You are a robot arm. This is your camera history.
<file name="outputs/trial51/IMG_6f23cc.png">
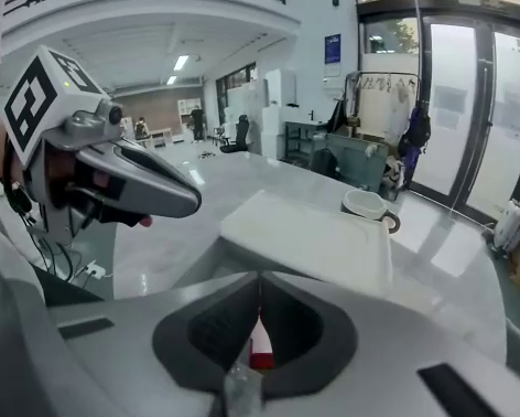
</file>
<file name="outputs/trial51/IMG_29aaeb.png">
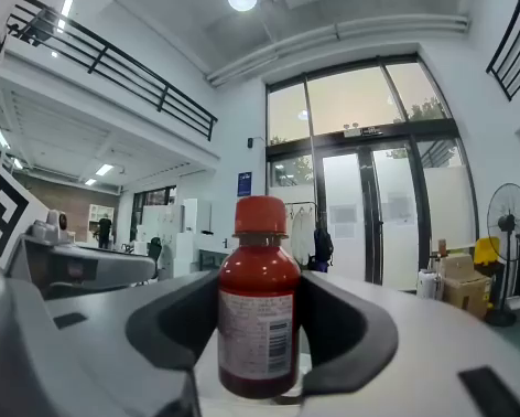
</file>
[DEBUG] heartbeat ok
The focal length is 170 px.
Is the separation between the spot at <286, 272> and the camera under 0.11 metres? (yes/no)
yes
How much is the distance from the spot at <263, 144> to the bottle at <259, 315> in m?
approx. 3.34 metres
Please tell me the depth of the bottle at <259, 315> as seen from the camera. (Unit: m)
approx. 0.08 metres
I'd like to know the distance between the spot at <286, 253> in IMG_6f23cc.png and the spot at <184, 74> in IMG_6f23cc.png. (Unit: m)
approx. 6.55 metres
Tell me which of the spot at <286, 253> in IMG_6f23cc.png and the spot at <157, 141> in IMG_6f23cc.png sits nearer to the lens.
the spot at <286, 253> in IMG_6f23cc.png
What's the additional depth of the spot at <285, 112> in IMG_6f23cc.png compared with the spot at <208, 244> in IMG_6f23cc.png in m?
approx. 2.33 metres
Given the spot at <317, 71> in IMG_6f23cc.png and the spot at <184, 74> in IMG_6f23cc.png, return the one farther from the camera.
the spot at <184, 74> in IMG_6f23cc.png
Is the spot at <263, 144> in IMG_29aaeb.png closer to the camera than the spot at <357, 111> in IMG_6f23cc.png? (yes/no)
no
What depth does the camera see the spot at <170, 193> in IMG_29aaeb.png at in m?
approx. 4.36 metres
